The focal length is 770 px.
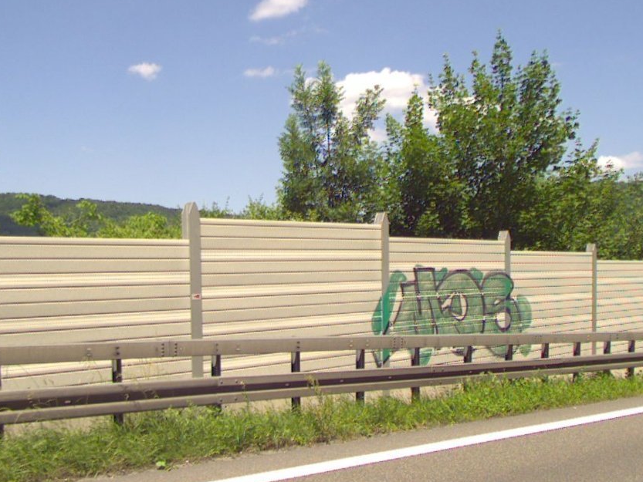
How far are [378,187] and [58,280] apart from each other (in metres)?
11.8

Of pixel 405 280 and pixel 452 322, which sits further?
pixel 452 322

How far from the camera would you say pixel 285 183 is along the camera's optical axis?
16142 mm

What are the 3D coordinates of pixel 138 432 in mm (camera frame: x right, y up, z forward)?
(-1903, -1909, 7708)

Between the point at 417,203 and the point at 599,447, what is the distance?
13.0 m

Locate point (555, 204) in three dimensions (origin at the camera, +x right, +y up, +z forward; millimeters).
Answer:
(5343, 764, 18497)

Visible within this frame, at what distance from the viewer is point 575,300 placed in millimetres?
18238

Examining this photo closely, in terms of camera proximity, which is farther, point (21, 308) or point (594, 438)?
point (594, 438)

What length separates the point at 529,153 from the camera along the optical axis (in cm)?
1920

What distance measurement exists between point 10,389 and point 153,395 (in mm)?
1611

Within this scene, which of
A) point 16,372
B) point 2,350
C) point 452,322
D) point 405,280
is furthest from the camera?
point 452,322

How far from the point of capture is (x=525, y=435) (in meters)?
9.57

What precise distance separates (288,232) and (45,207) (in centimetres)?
582

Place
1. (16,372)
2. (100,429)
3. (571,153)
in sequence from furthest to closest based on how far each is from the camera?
(571,153) > (16,372) > (100,429)

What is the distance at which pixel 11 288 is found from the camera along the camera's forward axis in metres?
8.54

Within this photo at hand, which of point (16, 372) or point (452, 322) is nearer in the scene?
point (16, 372)

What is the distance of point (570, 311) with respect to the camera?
59.2 feet

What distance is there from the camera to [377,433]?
9.55m

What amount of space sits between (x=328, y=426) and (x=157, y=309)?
2700 millimetres

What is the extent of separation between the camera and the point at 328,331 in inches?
481

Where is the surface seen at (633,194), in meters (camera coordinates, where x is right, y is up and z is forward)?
(10.36, 1.44, 27.14)

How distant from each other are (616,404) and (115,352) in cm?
884

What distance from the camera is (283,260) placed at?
38.0ft
